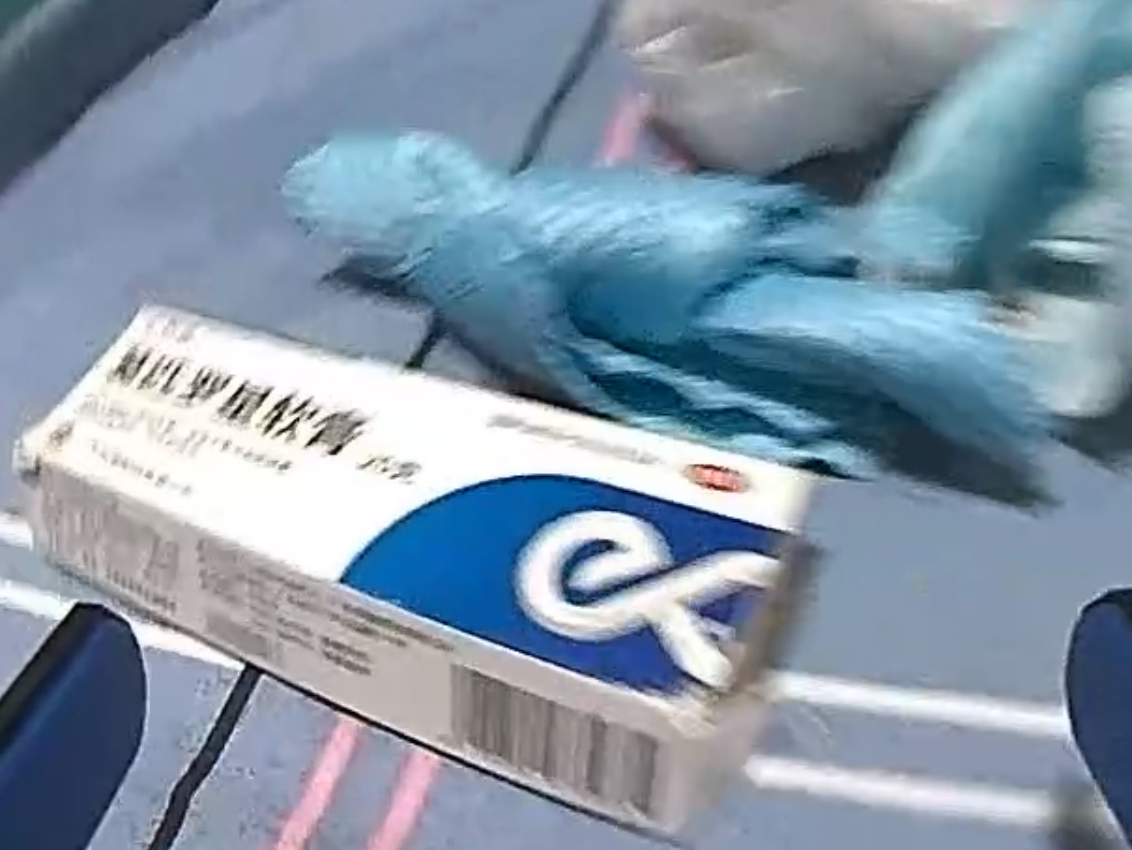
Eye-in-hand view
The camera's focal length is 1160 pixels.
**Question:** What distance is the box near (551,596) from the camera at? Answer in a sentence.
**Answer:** In camera coordinates, the box near (551,596) has a depth of 14.7 centimeters.

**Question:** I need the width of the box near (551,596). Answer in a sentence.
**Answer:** The breadth of the box near (551,596) is about 5.3 centimeters.

